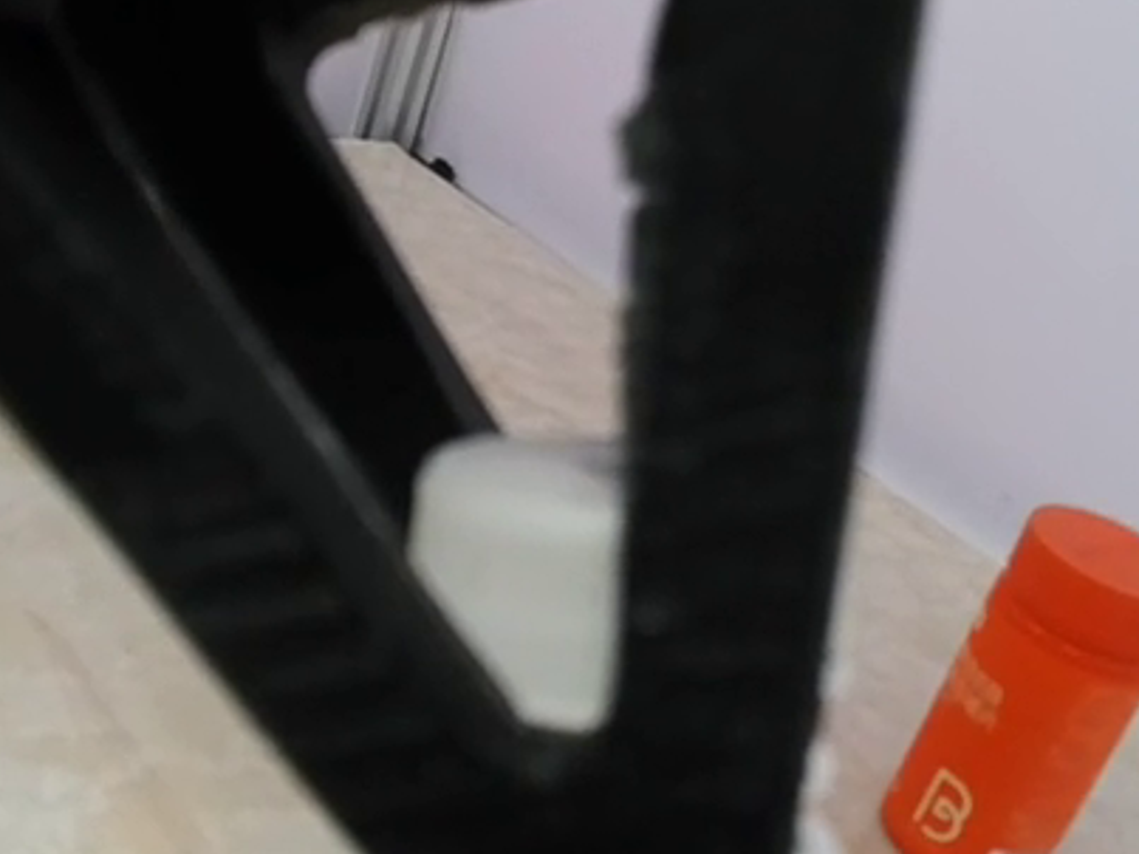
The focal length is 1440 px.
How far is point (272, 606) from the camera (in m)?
0.064
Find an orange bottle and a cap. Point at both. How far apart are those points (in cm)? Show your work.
Orange bottle: at (1058, 660), depth ≈ 36.3 cm
Cap: at (1089, 575), depth ≈ 35.9 cm
Gap across the image ≈ 2.5 cm
Depth gap = 36.3 − 35.9 = 0.4 cm
Total distance = √(gap across the image² + depth gap²) = √(2.5² + 0.4²) = 2.5 cm
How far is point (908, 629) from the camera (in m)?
0.532
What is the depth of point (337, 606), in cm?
6.4
